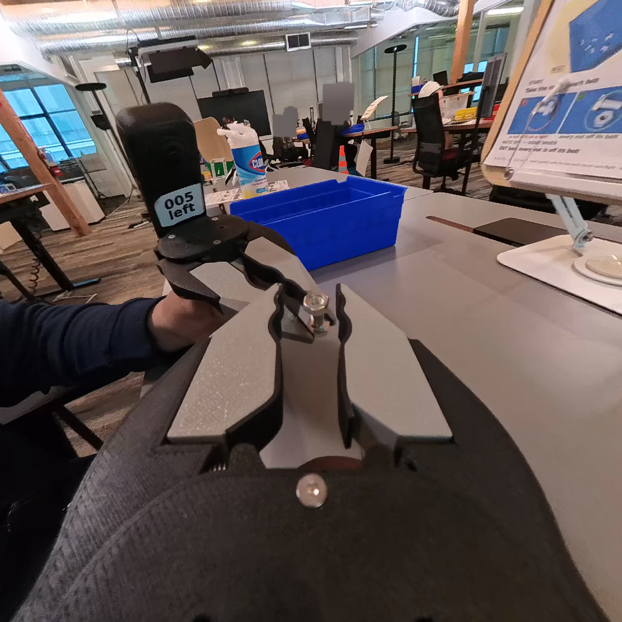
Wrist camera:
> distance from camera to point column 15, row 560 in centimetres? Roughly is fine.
21 centimeters.
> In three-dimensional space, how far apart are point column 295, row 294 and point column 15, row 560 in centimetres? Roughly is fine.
31 centimeters.
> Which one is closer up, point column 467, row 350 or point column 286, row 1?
Point column 467, row 350.
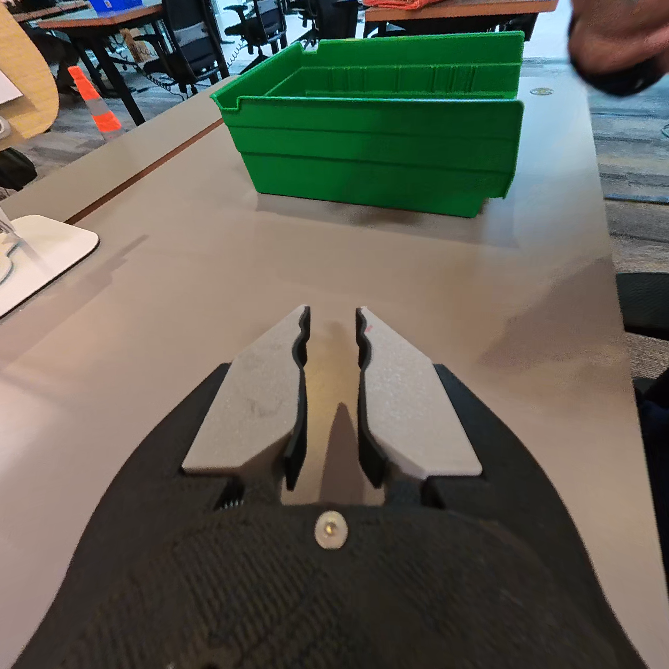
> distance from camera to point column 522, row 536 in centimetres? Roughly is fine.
5 centimeters.
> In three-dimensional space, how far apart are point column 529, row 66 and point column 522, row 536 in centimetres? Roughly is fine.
421 centimeters.
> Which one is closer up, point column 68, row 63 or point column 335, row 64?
Point column 335, row 64.
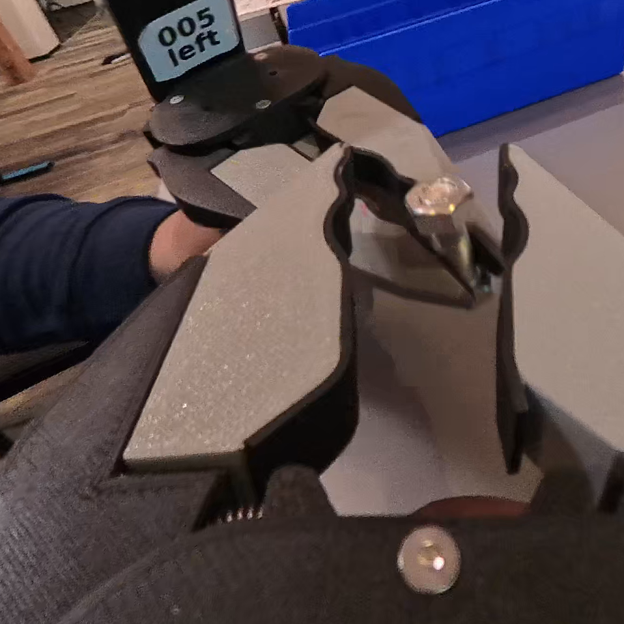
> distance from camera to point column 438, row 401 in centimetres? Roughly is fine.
25 centimeters.
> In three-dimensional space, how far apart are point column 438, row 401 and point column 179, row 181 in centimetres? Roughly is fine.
15 centimeters.
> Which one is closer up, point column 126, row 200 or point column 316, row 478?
Point column 316, row 478.
